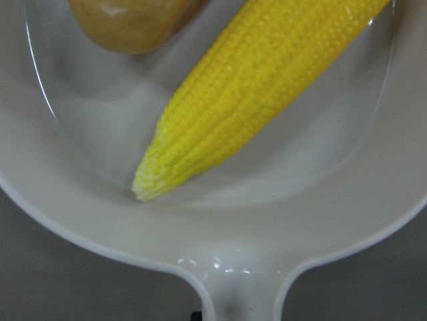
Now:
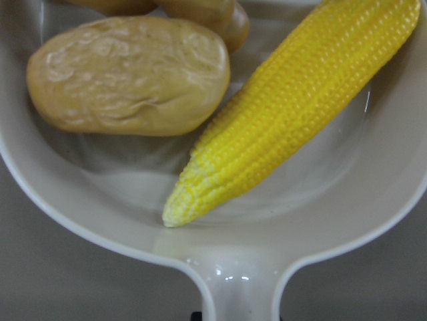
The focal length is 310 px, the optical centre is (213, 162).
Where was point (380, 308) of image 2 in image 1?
[373, 294]
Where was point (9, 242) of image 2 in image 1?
out of view
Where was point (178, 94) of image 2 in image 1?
moved
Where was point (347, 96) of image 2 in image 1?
moved
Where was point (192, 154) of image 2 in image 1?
moved
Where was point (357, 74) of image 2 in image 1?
moved
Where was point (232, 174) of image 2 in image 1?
moved
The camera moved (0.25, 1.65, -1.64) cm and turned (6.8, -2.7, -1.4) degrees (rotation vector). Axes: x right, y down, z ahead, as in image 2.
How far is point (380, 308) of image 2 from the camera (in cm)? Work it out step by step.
In image 1: (373, 294)
Lens distortion: small
Without the rotation = (373, 294) rotated by (-6.8, 2.7, 1.4) degrees = (399, 349)
Parallax in y = 349 − 308 = 41 px
Pixels from centre = 349 − 162 = 187 px
Depth = (focal length × move down − pixels from centre × move ahead) / parallax = (310 × 1.65 − 187 × (-1.64)) / 41 = (511.5 − (-306.68)) / 41 = 818.18 / 41 = 20.0 cm
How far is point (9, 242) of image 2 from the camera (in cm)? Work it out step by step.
In image 1: out of view, so can't triangulate
Estimated depth ≈ 18.3 cm
